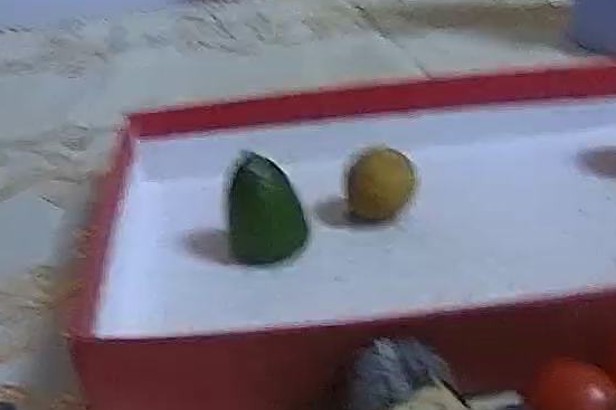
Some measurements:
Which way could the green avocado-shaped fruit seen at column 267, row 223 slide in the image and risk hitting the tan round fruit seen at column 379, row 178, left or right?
right
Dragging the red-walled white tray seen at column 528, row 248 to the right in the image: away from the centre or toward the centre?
away from the centre
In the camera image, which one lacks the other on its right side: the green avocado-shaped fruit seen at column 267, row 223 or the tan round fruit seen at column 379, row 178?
the tan round fruit
